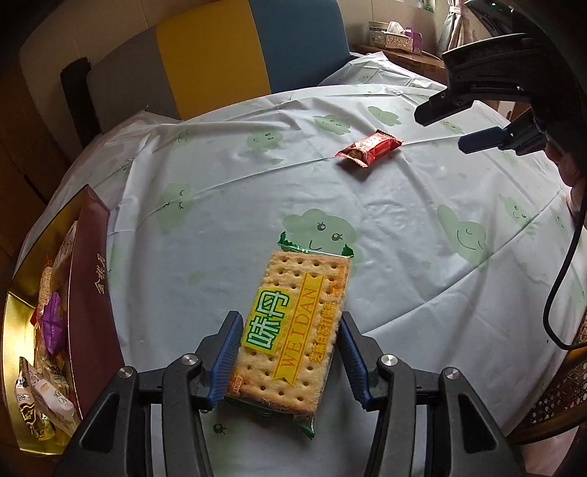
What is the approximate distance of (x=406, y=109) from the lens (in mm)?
278

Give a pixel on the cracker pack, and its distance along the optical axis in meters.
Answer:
[290,330], 0.105 meters

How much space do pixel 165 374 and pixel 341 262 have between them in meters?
0.102

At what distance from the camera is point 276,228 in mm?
168

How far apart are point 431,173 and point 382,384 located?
0.215m

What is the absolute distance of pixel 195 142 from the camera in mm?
262

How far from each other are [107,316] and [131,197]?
0.159 meters

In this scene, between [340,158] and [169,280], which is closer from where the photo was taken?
[169,280]

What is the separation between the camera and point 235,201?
0.618 feet

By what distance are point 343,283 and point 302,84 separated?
35.89 inches

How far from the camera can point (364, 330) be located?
12.1 cm

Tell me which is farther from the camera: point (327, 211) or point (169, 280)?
point (327, 211)

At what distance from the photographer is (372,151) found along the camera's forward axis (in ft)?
0.640

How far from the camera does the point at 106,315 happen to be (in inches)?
5.12

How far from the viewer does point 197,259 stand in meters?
0.160

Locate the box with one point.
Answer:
(88, 294)

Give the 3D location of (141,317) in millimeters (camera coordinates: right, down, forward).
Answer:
(-110, 46, 139)

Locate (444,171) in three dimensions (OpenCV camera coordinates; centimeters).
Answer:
(17.0, -9.3, 19.1)

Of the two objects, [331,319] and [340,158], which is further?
[340,158]
